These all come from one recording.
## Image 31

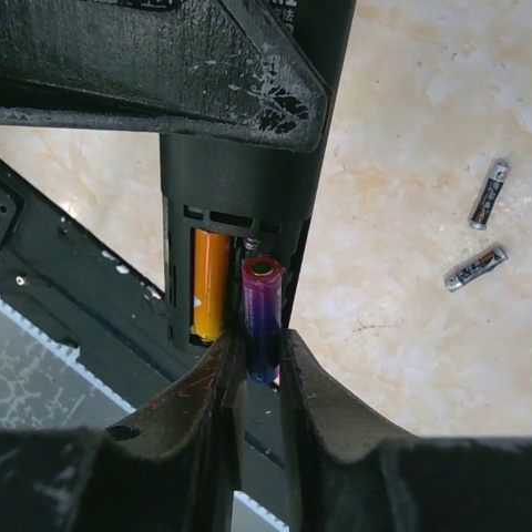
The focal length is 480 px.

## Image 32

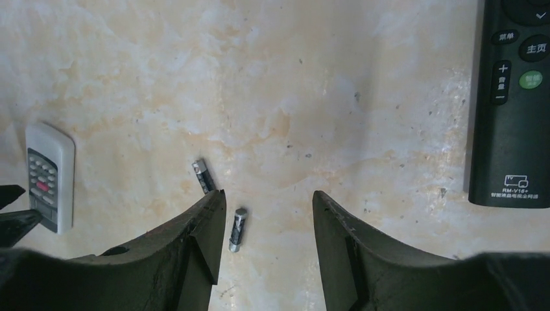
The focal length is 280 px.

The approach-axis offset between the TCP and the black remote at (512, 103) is 3.5 centimetres.
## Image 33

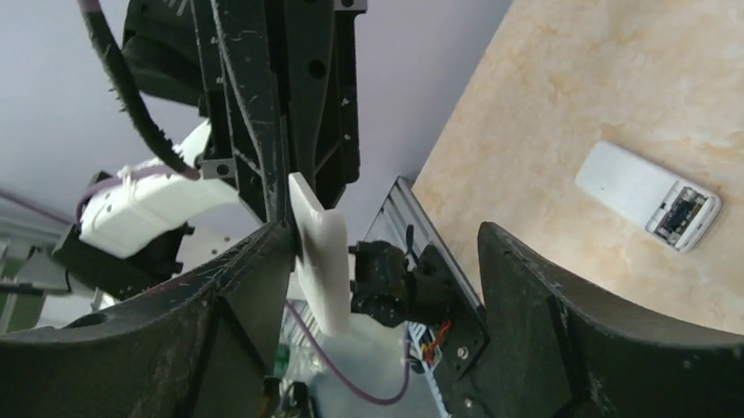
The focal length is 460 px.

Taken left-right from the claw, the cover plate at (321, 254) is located 1.8 centimetres to the left.
